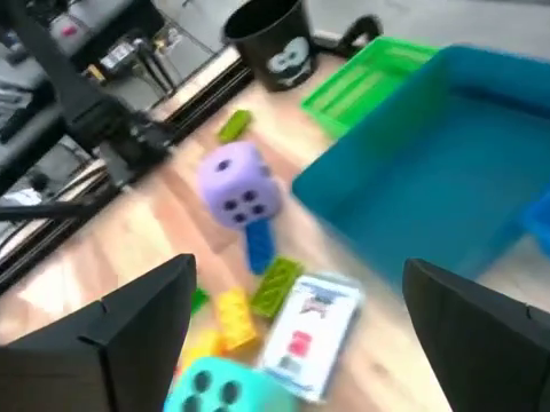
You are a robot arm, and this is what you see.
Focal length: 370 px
Sliding the yellow brick located at (232,317) over to the cyan dotted die located at (207,388) would move it in the image in this vertical direction: down.
As the camera sees it, getting the cyan dotted die located at (207,388) to the purple die located at (236,190) takes a move of 0.01 m to the right, 0.16 m up and 0.14 m forward.
As seen in the photo, from the playing card located at (307,326) the gripper is off to the left.
